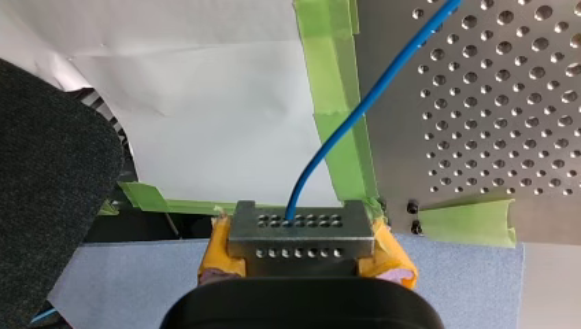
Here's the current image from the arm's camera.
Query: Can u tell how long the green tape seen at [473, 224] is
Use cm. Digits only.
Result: 7.4
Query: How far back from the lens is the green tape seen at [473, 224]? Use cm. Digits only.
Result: 37.4
